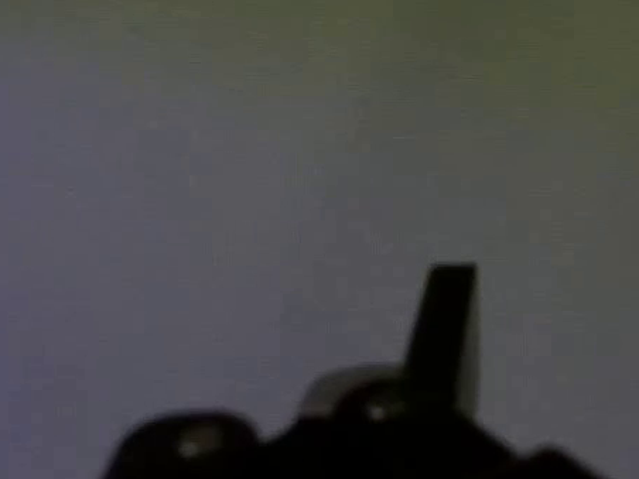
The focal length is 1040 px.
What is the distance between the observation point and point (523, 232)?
39.0 cm

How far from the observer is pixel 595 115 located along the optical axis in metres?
0.423

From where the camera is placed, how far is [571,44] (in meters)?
0.458

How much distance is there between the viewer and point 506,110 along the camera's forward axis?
0.438 metres
